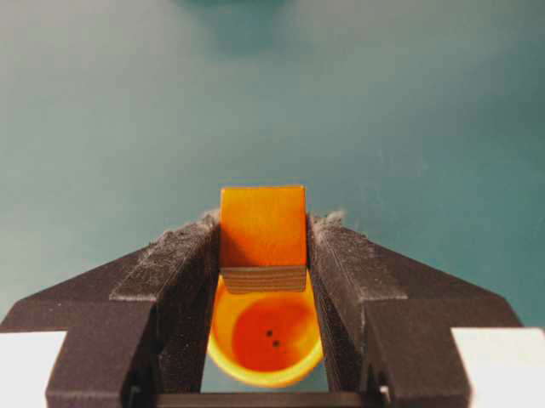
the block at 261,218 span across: 0.024 meters
